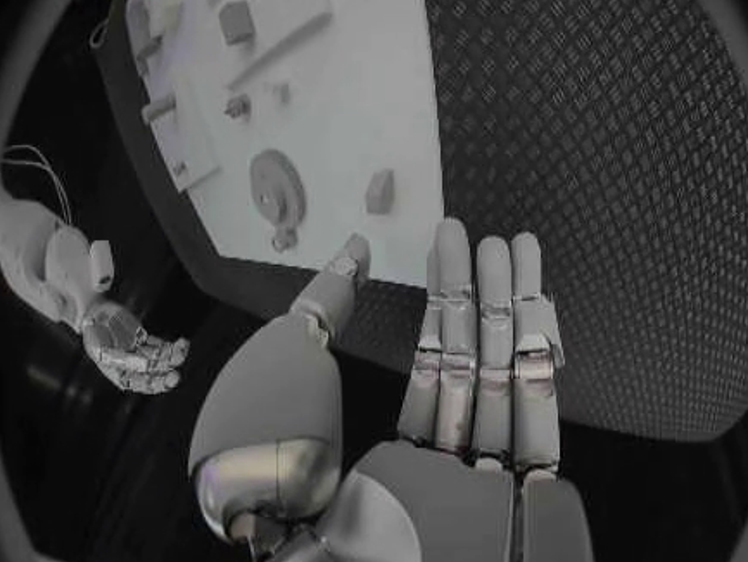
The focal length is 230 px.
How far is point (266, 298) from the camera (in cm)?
36.4
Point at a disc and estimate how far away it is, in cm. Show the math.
Pixel: (278, 185)
Edges: (262, 154), (296, 239)
Apparent size = sqrt((296 - 262)**2 + (239 - 154)**2) = 92 px
Actual size ~ 7.4 cm
Depth = focal length * actual size / apparent size = 230 * 7.4 / 92 = 18.5 cm
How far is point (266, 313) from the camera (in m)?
0.403
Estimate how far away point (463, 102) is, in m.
0.103
